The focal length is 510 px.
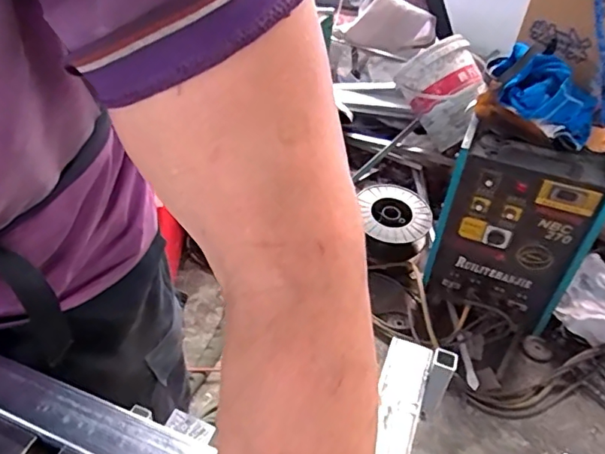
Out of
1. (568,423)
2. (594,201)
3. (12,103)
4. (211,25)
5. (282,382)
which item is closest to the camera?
(211,25)

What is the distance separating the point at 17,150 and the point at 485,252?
137.5 cm

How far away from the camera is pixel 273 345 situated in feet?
0.716

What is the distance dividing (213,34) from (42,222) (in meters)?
0.322

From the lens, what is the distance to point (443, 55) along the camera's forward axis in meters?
1.929

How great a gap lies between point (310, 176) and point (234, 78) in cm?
5.1

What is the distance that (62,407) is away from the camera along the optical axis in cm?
48.4

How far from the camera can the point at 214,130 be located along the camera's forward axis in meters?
0.204

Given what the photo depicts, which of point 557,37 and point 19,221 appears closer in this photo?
point 19,221

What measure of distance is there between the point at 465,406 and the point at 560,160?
706 mm

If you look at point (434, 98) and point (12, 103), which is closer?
point (12, 103)

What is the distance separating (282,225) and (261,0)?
8.8cm

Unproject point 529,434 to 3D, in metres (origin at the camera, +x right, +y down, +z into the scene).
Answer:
(0.600, 0.550, 1.410)

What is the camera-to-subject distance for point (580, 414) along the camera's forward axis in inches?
57.64

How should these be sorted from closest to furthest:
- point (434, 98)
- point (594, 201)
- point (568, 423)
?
point (594, 201) < point (568, 423) < point (434, 98)

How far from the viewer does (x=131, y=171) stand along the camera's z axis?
53.0cm

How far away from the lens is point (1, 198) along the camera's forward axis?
33.0cm

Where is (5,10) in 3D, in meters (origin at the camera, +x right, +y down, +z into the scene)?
(-0.126, -0.092, 0.210)

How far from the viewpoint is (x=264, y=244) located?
0.217m

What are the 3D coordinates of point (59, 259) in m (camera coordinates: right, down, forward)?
(-0.234, 0.032, 0.481)

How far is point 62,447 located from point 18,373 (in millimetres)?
95

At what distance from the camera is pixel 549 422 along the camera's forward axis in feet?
4.714

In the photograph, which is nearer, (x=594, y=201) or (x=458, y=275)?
(x=594, y=201)
